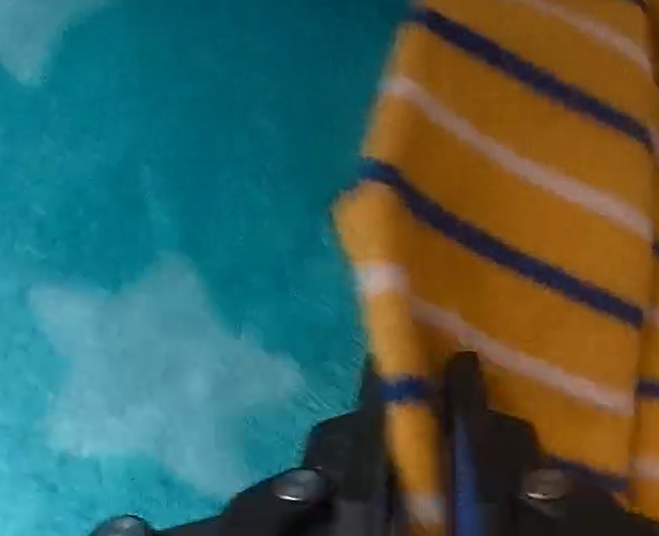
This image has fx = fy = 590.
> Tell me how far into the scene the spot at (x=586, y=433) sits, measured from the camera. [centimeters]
Close to 11.0 centimeters.
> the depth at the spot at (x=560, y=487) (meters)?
I'd estimate 0.075 meters.
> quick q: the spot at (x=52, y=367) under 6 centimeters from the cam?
No
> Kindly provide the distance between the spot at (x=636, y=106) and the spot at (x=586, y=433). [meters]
approx 0.078 meters
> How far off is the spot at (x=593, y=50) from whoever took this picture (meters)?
I'd estimate 0.126 meters.
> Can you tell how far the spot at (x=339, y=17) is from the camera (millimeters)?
About 162 millimeters.
